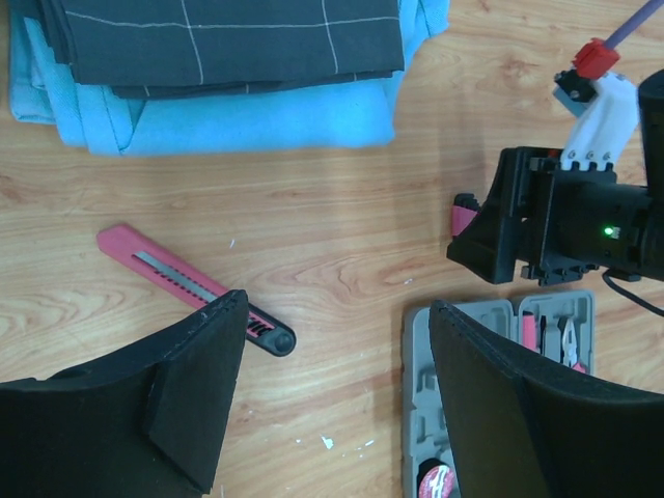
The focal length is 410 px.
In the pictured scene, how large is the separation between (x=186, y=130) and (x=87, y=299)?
0.13 metres

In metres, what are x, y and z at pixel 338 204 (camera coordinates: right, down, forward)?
(0.000, -0.041, 0.349)

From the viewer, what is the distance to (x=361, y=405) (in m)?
0.36

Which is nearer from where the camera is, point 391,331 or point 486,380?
point 486,380

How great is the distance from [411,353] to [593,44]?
0.27 meters

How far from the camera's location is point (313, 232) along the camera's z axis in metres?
0.34

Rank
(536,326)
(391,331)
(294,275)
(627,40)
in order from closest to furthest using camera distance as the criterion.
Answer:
1. (294,275)
2. (391,331)
3. (536,326)
4. (627,40)

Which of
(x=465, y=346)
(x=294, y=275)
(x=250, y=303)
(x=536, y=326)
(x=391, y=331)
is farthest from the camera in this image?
(x=536, y=326)

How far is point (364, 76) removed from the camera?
1.029 feet

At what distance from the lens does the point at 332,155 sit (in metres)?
0.34

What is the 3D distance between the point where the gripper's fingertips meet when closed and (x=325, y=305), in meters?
0.20

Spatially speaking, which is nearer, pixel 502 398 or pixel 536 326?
pixel 502 398

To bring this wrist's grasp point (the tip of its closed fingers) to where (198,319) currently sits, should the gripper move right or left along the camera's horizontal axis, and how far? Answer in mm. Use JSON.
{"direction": "left", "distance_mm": 38}

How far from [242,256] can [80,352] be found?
0.13 m

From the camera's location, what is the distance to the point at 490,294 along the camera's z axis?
42.5 cm

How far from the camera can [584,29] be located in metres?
0.47

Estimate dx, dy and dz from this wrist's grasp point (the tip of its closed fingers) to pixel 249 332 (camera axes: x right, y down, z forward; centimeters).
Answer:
(-6.6, 4.1, 15.5)

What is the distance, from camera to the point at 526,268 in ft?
0.97

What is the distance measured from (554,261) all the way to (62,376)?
0.30 metres

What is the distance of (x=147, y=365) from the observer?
0.261 feet

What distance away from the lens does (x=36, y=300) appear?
0.26m

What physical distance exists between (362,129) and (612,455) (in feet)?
0.98

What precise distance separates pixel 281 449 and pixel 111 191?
0.788 feet

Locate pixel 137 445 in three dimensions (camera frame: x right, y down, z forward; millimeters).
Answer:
(-36, 35, 72)

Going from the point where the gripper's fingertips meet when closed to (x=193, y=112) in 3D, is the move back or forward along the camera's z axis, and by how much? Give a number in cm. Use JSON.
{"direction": "forward", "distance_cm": 11.5}

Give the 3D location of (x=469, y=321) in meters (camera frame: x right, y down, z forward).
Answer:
(0.037, 0.020, 0.116)

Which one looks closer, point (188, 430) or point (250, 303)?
point (188, 430)
